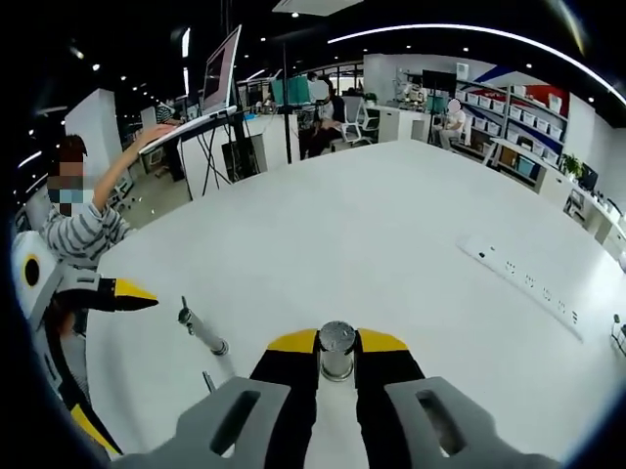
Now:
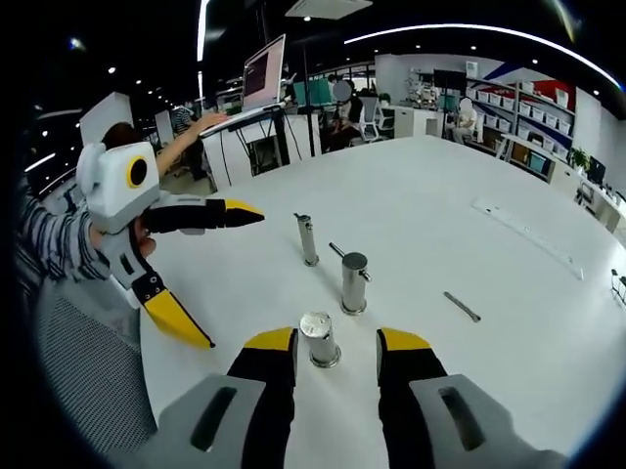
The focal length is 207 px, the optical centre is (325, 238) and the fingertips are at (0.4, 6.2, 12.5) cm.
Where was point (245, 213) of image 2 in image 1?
[137, 299]
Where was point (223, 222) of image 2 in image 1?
[119, 306]
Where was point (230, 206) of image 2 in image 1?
[120, 293]
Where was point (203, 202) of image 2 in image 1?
[96, 286]
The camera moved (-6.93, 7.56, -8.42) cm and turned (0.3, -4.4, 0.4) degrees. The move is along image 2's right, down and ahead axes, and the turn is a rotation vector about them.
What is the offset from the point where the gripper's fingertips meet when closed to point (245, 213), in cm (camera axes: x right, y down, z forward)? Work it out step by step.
Match in image 1: (137, 299)
Lens distortion: too large to triangulate
Estimated depth ≈ 21.4 cm
Right of the camera ≈ -8.8 cm
Down from the camera ≈ -2.8 cm
From the fingertips = (right, down, depth) - fingertips = (-8.8, -2.8, 21.4) - (0.4, 6.2, 12.5) = (-9.2, -9.0, 8.9) cm
Is that point where the fingertips would close? no
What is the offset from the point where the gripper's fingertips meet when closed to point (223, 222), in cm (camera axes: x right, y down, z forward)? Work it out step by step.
Match in image 1: (119, 306)
Lens distortion: too large to triangulate
Estimated depth ≈ 20.6 cm
Right of the camera ≈ -11.1 cm
Down from the camera ≈ -1.8 cm
From the fingertips = (right, down, depth) - fingertips = (-11.1, -1.8, 20.6) - (0.4, 6.2, 12.5) = (-11.5, -8.0, 8.1) cm
Is that point where the fingertips would close? no
